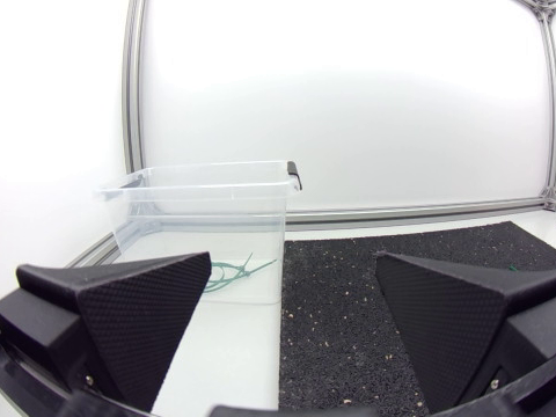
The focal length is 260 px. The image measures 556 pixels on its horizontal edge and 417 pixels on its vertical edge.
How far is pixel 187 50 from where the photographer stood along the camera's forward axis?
1.698 ft

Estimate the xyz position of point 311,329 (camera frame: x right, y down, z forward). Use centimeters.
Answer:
(3.7, 14.3, 28.4)

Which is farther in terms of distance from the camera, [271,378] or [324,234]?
[324,234]

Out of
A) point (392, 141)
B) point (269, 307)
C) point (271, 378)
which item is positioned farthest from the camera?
point (392, 141)

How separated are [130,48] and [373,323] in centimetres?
73.4

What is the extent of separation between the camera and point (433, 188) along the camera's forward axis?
610 millimetres

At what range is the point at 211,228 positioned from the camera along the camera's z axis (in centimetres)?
32.3

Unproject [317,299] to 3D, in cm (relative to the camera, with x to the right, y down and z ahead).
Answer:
(5.3, 12.4, 34.0)

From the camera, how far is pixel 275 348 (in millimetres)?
269

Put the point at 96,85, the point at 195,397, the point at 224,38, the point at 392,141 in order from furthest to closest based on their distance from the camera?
the point at 392,141 > the point at 224,38 > the point at 96,85 > the point at 195,397

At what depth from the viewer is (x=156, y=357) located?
2.83 inches

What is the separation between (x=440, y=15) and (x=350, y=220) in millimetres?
614

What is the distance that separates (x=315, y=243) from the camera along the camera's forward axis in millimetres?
503

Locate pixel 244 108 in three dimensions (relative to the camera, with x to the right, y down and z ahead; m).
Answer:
(-0.077, -0.226, 0.563)

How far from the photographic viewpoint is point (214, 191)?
0.937 feet

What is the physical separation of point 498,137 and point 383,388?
2.497ft

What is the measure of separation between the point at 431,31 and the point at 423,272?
710mm

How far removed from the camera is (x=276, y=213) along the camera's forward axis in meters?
0.304

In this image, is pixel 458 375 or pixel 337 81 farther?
pixel 337 81

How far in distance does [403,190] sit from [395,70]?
0.998 feet

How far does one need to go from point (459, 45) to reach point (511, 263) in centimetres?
56.7

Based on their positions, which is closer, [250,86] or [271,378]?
[271,378]

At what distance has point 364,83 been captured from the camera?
0.536 m
